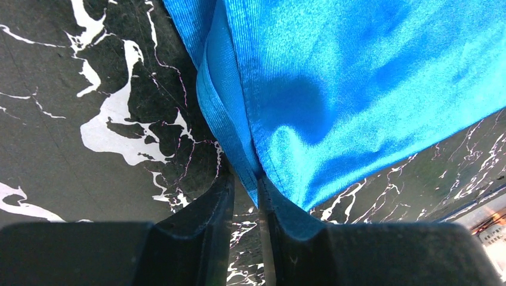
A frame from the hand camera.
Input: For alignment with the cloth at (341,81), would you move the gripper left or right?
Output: right
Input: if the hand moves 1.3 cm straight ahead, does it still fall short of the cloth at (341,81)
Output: yep
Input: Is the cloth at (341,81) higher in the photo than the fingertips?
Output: yep
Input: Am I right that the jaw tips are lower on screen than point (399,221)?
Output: nope
